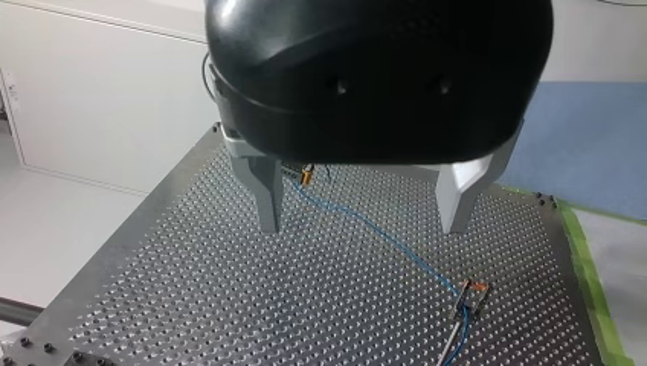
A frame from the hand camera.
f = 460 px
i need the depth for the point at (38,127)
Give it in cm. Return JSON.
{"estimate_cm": 181.3}
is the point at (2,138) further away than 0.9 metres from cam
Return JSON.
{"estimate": true}
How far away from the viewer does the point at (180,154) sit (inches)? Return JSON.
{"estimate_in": 70.0}
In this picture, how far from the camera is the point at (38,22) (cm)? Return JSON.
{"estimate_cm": 156.1}
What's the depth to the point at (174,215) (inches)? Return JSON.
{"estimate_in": 32.1}
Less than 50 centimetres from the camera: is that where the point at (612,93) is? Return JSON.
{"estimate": false}
